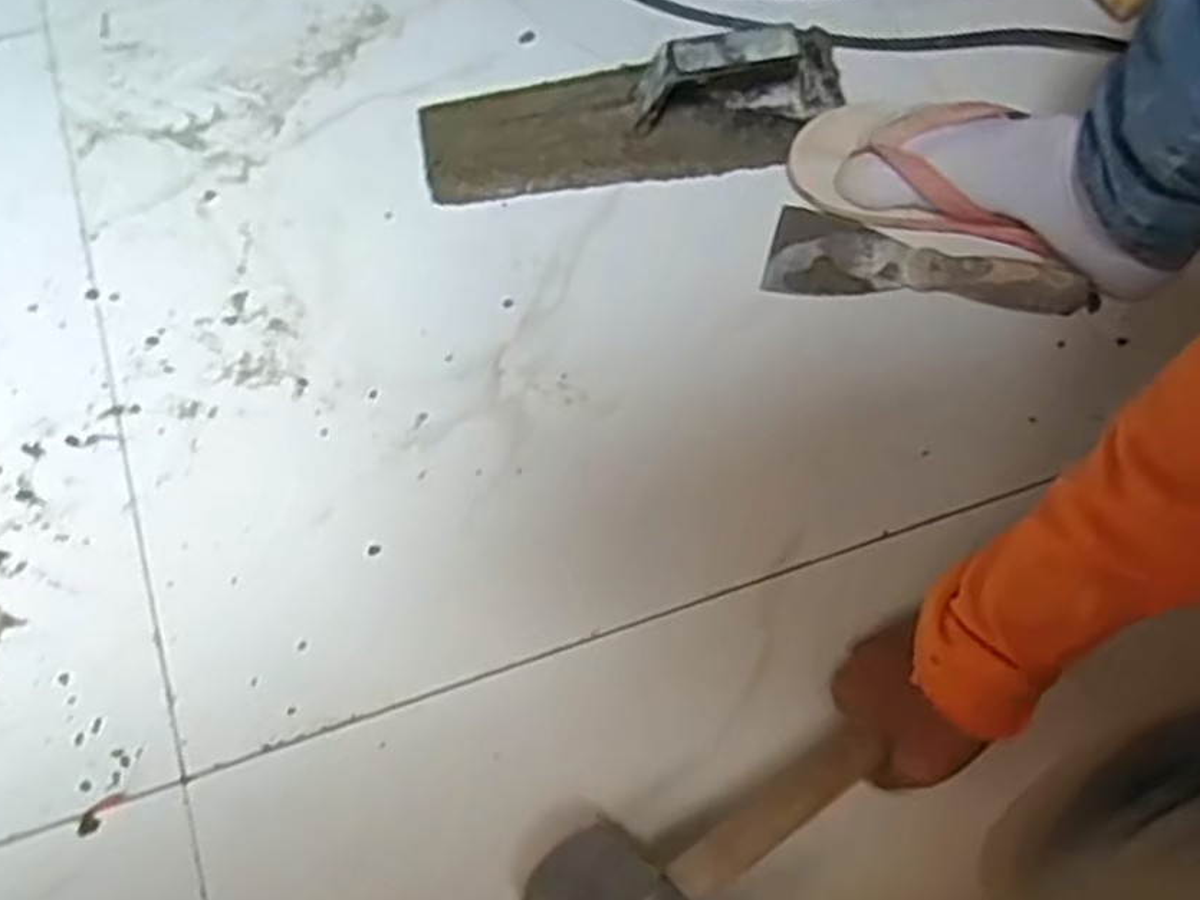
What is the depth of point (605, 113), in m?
0.676
